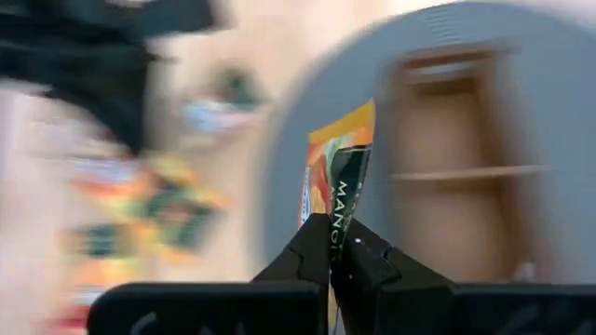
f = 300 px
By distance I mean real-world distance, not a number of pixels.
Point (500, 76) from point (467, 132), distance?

Straight line: 0.061m.

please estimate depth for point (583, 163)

Somewhere near 0.229m.

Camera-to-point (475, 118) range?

It's about 0.245m away.

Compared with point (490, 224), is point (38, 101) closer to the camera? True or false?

false

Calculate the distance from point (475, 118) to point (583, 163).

About 0.084m apart.

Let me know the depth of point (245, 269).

0.235m or so.

